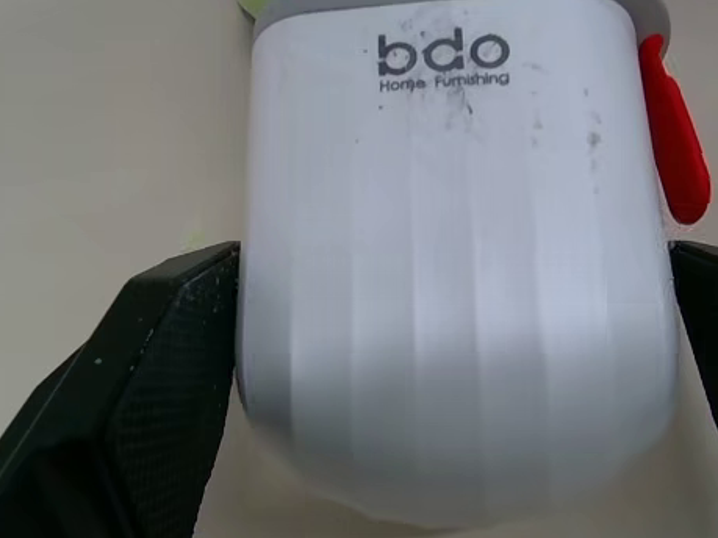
the point at <294, 296> depth (from camera) (centimetres) ... 7.9
point-to-point distance the point at <208, 318>–the point at <639, 72> (centimetres) ... 7.3
depth of the point at <482, 410> (centimetres) ... 7.2
the point at <398, 216> distance from viewpoint (centimetres) ... 7.8
the point at <304, 7> distance from lens (centimetres) ... 9.1
the point at <304, 7> / the point at <294, 296> distance (centimetres) ... 4.5
